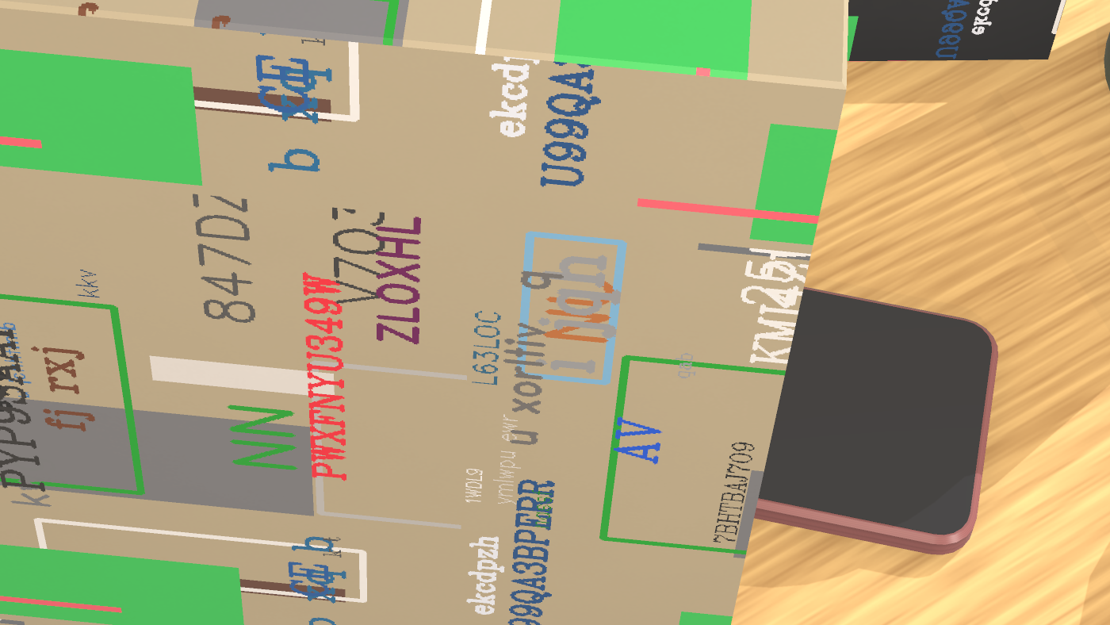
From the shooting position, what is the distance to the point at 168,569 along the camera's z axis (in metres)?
0.538

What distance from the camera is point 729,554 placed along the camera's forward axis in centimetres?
51.4

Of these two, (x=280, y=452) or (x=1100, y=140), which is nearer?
(x=280, y=452)

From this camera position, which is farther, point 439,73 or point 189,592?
point 189,592

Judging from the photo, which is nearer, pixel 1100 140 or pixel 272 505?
pixel 272 505

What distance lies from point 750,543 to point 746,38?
0.275 meters

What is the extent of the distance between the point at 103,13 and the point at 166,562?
0.546ft

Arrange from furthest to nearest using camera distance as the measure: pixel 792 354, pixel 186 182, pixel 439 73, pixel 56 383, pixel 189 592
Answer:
pixel 792 354, pixel 189 592, pixel 56 383, pixel 186 182, pixel 439 73

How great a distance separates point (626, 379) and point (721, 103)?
78mm

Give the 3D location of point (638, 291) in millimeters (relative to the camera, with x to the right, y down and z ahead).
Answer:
(14, -4, 447)

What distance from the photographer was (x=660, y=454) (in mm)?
487

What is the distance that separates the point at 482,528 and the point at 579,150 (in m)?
0.120

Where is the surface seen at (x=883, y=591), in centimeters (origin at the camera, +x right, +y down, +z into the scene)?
(8.2, 7.0, 65.4)

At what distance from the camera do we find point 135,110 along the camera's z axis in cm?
41.9

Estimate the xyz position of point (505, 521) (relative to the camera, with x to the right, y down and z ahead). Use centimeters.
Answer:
(-1.0, 4.1, 51.1)

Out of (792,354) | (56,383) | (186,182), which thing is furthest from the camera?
(792,354)

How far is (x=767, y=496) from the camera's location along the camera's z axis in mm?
659

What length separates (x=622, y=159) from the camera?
1.372 feet

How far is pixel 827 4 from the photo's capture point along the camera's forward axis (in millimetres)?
409

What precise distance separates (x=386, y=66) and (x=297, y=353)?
0.082 m

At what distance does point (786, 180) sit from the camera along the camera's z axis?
0.419 m

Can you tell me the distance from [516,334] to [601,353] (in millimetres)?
16

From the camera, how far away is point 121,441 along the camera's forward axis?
49.9 centimetres
